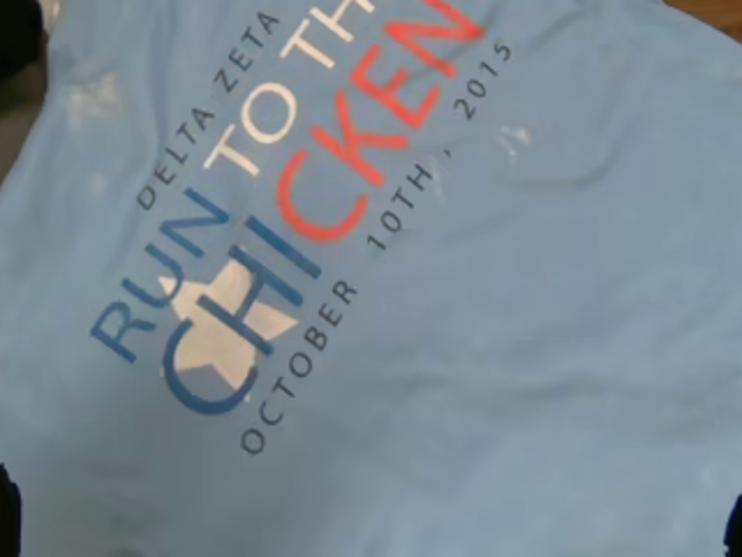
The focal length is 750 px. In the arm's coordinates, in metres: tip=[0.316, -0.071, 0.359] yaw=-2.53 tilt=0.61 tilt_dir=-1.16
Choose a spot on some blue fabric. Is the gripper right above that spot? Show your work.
Blue fabric: at (440, 271)
Going straight down, the gripper lands at: (292, 379)
Gap right in the image ≈ 0.091 m
Gap up in the image ≈ 0.068 m
Image right, in the arm's axes = (cos(yaw), sin(yaw)) = (cos(-2.53), sin(-2.53)) = (-0.819, -0.574)
Image up, in the arm's axes = (-sin(yaw), cos(yaw)) = (0.574, -0.819)
Move = gap right * image right + gap up * image up = 0.091 * (-0.819, -0.574) + 0.068 * (0.574, -0.819) = (-0.035, -0.108) m
Goal = tip + move = (0.316, -0.071) + (-0.035, -0.108) = (0.281, -0.179) m
Length of the move = sqrt((-0.035)^2 + (-0.108)^2) = 0.114 m
Lined up (within 0.02 m)? 0.114 >= 0.02, so no
